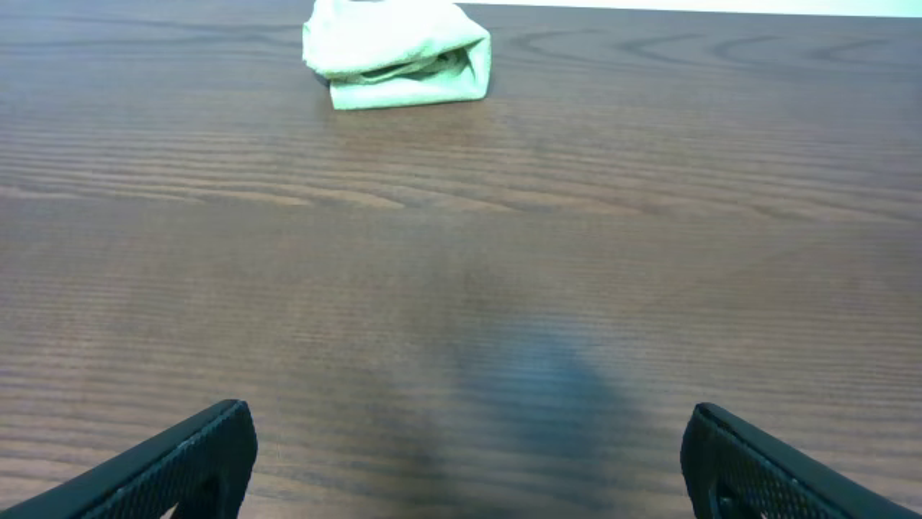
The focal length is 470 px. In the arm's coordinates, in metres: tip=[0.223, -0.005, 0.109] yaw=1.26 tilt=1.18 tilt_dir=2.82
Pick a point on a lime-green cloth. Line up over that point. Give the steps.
Lime-green cloth: pixel (398, 51)
Where the gripper would land: below the picture
Gap right in the picture ≈ -0.049 m
Gap up in the picture ≈ 0.319 m
Picture right, in the arm's axes = (cos(yaw), sin(yaw)) = (cos(1.26), sin(1.26)) = (0.306, 0.952)
Picture up, in the arm's axes = (-sin(yaw), cos(yaw)) = (-0.952, 0.306)
Move = gap right × picture right + gap up × picture up = -0.049 × (0.306, 0.952) + 0.319 × (-0.952, 0.306) = (-0.319, 0.051) m
Goal = tip + move = (0.223, -0.005) + (-0.319, 0.051) = (-0.096, 0.046) m
Length of the move = √((-0.319)² + 0.051²) = 0.323 m
Lined up before moving (within 0.02 m)? 0.323 ≥ 0.02, so no
